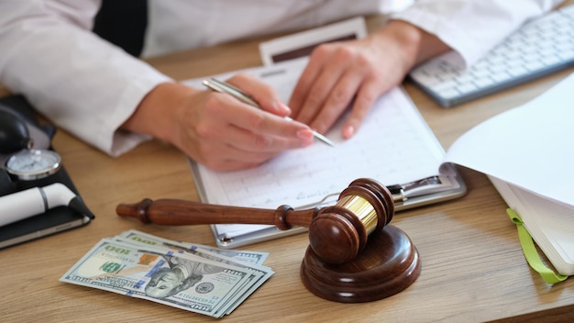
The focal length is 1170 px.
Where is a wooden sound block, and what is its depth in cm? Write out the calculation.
Location: (365, 270)
Edges: (305, 285), (418, 256)
Span in the image = sqrt((418 - 305)**2 + (285 - 256)**2) = 117 px
Physical span ~ 8.8 cm
Distance = focal length * physical span / span in the image = 1170 * 8.8 / 117 = 88.0 cm
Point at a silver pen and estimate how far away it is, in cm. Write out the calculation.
Location: (249, 101)
Edges: (204, 80), (334, 144)
Span in the image = sqrt((334 - 204)**2 + (144 - 80)**2) = 145 px
Physical span ~ 13.6 cm
Distance = focal length * physical span / span in the image = 1170 * 13.6 / 145 = 109.7 cm
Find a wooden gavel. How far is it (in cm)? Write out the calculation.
Location: (320, 222)
Edges: (116, 211), (389, 219)
Span in the image = sqrt((389 - 116)**2 + (219 - 211)**2) = 273 px
Physical span ~ 20.7 cm
Distance = focal length * physical span / span in the image = 1170 * 20.7 / 273 = 88.7 cm
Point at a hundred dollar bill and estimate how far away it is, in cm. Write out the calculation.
Location: (160, 277)
Edges: (74, 264), (243, 286)
Span in the image = sqrt((243 - 74)**2 + (286 - 264)**2) = 170 px
Physical span ~ 13.6 cm
Distance = focal length * physical span / span in the image = 1170 * 13.6 / 170 = 93.6 cm
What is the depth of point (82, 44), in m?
1.233
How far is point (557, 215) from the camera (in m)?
0.927
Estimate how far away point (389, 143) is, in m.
1.087
